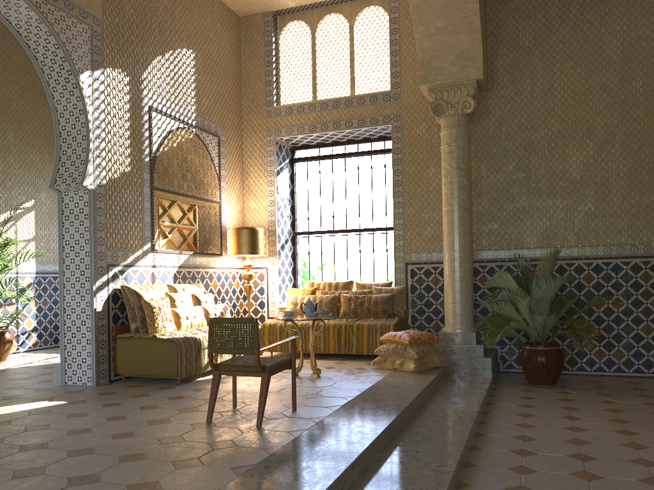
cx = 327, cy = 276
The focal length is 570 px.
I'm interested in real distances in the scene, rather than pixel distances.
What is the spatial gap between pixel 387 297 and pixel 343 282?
4.12ft

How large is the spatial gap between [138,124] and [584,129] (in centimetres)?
843

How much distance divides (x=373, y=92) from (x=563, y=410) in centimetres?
772

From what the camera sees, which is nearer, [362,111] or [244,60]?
[362,111]

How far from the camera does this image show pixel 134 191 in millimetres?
9876

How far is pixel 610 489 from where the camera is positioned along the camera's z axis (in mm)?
5204

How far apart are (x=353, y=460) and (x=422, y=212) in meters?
7.92

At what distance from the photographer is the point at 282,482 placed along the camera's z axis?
14.8 feet

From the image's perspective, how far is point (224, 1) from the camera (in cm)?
1284

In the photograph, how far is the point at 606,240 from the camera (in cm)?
1091

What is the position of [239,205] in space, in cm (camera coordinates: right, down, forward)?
(-208, -168, 1340)

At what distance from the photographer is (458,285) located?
35.9ft

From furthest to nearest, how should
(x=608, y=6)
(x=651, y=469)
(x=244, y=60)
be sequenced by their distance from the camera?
(x=244, y=60), (x=608, y=6), (x=651, y=469)

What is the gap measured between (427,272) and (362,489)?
773 cm

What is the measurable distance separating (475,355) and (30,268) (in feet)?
35.1

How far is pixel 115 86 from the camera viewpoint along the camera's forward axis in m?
9.49

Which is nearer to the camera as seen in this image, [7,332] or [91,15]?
[91,15]

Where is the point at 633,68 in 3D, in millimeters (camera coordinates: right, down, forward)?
(5815, -3953, 10739)

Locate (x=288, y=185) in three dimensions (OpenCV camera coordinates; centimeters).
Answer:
(-94, -225, 1404)

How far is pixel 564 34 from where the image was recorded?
439 inches

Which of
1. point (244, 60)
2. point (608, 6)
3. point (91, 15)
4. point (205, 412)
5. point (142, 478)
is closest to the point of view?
point (142, 478)

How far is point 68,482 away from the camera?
462cm
